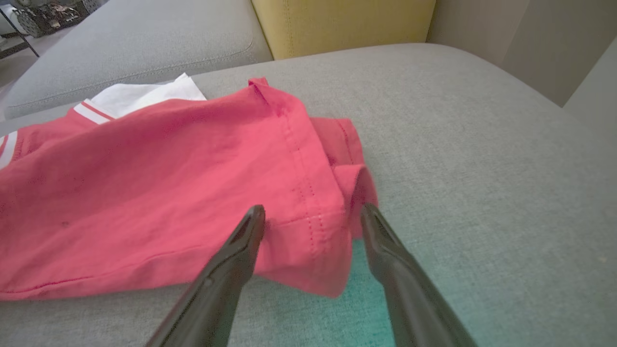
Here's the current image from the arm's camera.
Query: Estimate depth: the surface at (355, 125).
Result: About 212 mm from the camera.
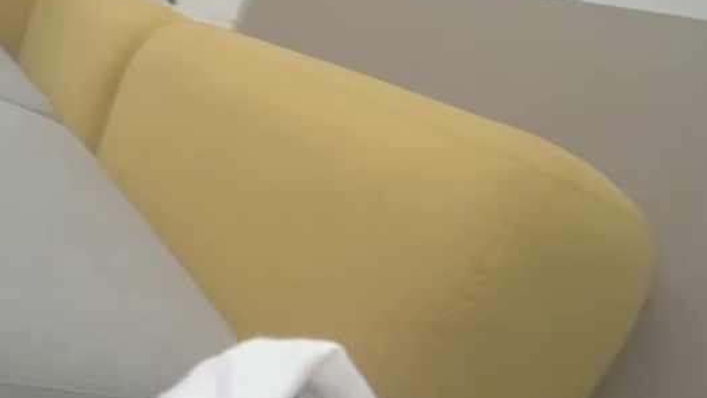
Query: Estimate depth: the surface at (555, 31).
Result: About 1061 mm from the camera.
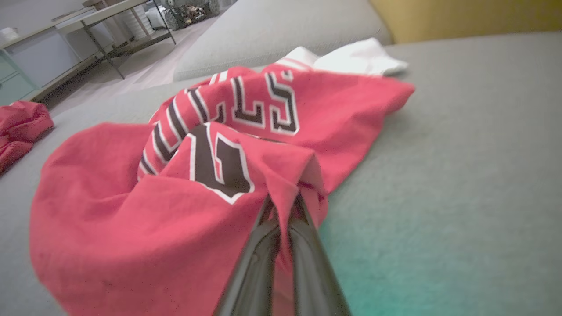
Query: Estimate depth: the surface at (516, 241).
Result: About 109 mm from the camera.
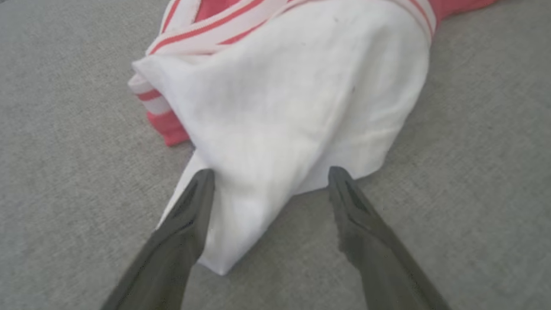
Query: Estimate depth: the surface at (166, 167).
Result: About 120 mm from the camera.
